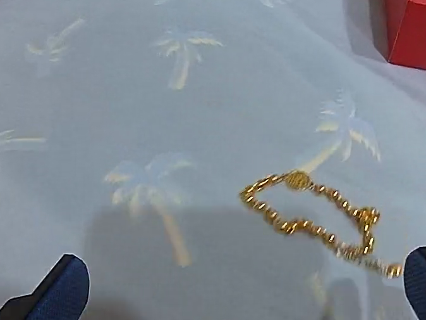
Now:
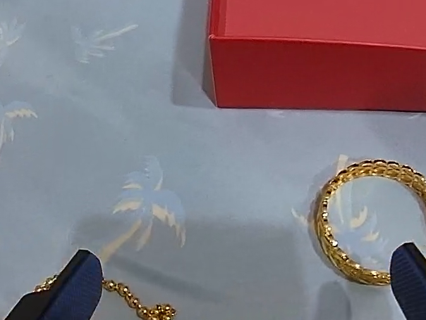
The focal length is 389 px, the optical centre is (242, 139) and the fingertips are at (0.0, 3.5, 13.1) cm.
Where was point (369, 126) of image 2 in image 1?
out of view
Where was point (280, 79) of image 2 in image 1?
out of view
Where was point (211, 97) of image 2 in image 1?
[383, 53]
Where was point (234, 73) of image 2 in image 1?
[416, 34]
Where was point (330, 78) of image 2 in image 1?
out of view
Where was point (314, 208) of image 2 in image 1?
out of view
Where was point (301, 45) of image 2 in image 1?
out of view
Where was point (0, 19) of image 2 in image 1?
out of view
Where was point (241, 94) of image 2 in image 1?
[412, 53]
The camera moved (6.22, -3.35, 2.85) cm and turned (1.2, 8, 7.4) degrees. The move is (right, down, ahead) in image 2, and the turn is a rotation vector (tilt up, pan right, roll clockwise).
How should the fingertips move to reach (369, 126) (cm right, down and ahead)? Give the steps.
Match in image 1: out of view, so can't triangulate
Estimated depth ≈ 19.0 cm
Right of the camera ≈ 6.4 cm
Down from the camera ≈ -0.6 cm
Offset = (right, down, depth) − fingertips = (6.4, -0.6, 19.0) − (0.0, 3.5, 13.1) = (6.4, -4.1, 5.9) cm
Would closing now pinch that exact spot? no
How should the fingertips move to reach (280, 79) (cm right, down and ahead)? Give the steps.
Match in image 1: out of view, so can't triangulate
Estimated depth ≈ 17.6 cm
Right of the camera = (x − centre x) × depth ÷ focal length = (280 − 242) × 17.6 ÷ 389 = 1.7 cm
Down from the camera = (y − centre y) × depth ÷ focal length = (79 − 139) × 17.6 ÷ 389 = -2.7 cm
Offset = (right, down, depth) − fingertips = (1.7, -2.7, 17.6) − (0.0, 3.5, 13.1) = (1.7, -6.2, 4.5) cm
Would closing now pinch that exact spot? no
